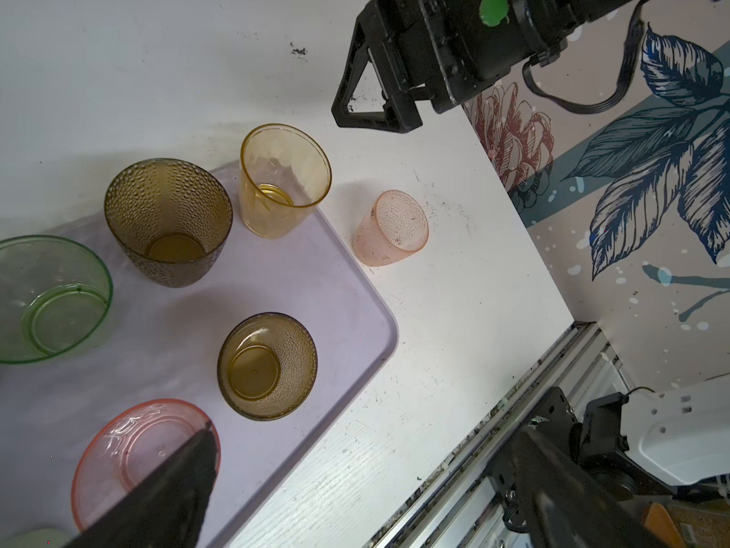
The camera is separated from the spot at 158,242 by 288 mm.
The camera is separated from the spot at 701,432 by 263 mm.
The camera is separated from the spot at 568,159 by 569 mm.
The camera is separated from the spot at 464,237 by 509 mm.
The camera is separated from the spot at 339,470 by 311 mm.
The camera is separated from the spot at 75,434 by 229 mm.
